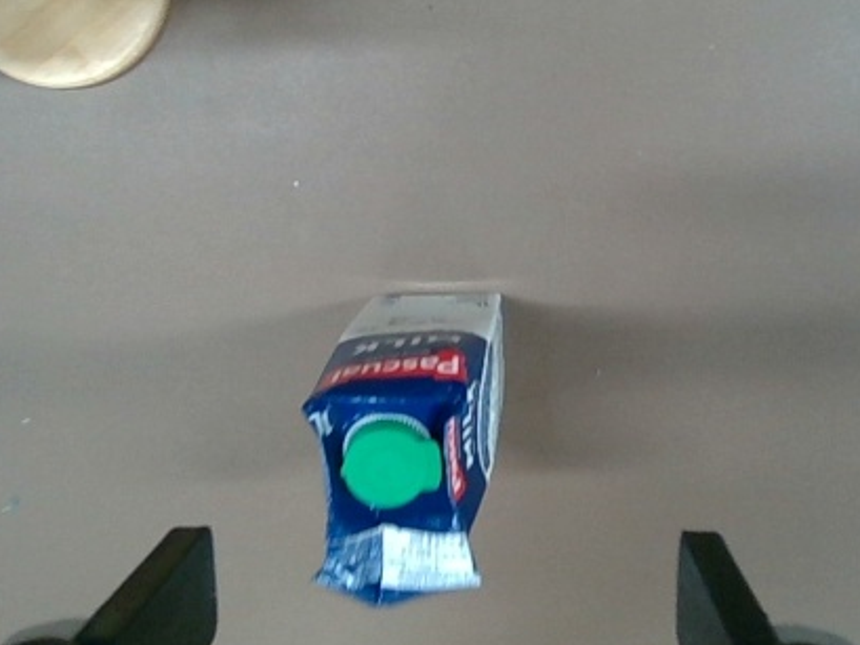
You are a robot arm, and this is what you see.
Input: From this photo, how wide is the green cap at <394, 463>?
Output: It's about 35 mm across.
